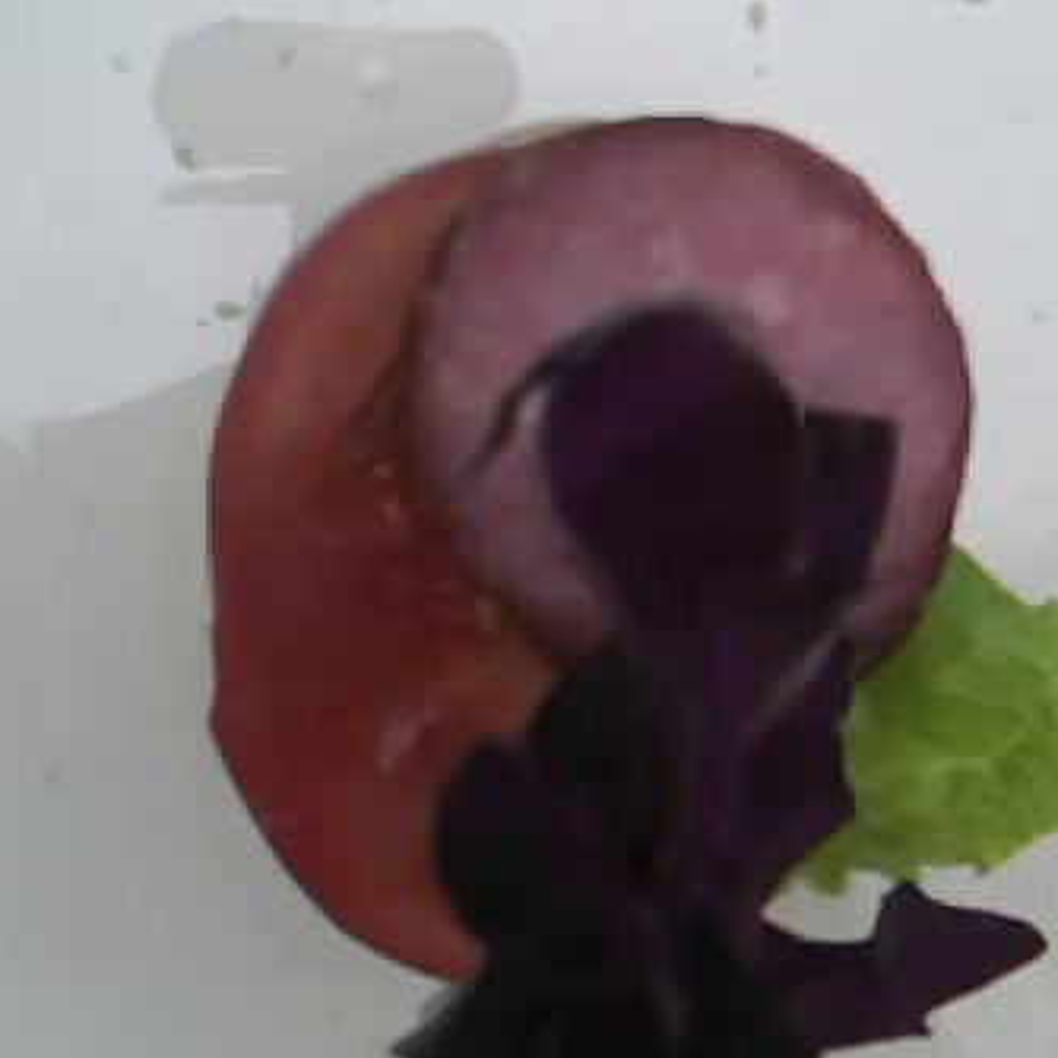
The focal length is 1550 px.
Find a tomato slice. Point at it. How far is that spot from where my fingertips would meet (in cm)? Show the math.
Where the fingertips would meet: pixel (619, 1017), depth ≈ 12.1 cm
Tomato slice: pixel (365, 654), depth ≈ 16.3 cm
Ahead = object depth − fingertip depth = 16.3 − 12.1 = 4.2 cm
Right of the fingertips ≈ -2.6 cm
Down from the fingertips ≈ -2.8 cm
Distance = √(ahead² + right² + down²) = √(4.2² + (-2.6)² + (-2.8)²) = 5.7 cm
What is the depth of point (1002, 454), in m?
0.196
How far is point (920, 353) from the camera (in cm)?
15.1
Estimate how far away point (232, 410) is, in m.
0.158
